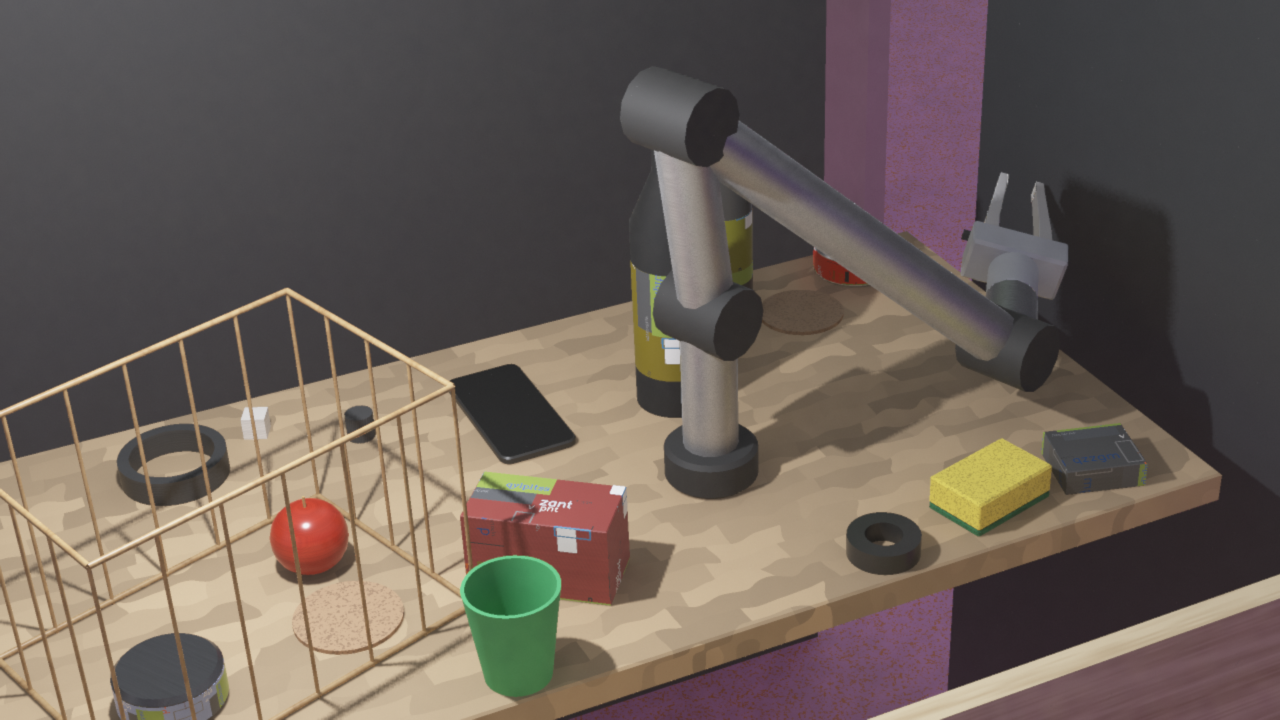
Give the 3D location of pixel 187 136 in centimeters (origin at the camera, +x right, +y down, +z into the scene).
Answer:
(-45.1, -22.3, 191.5)

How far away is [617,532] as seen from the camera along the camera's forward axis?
1552mm

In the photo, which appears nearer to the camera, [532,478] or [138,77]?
[532,478]

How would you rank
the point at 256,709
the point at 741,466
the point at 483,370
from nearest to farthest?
the point at 256,709 → the point at 741,466 → the point at 483,370

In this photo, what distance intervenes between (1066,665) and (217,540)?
2.469ft

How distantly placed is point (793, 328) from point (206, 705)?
2.401 feet

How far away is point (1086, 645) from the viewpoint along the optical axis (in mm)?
1241

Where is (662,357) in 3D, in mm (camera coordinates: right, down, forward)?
(21, -2, 1757)

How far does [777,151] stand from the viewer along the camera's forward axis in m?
1.542

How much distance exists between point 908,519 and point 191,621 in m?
0.595

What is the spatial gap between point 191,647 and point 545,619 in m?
0.279

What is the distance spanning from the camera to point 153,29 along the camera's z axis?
1850 mm

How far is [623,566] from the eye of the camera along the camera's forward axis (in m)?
1.584

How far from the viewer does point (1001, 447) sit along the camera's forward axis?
166.8 centimetres

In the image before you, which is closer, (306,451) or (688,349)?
(688,349)

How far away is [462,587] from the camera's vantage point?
1.443 meters

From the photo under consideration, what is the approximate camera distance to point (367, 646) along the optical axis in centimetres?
151.6
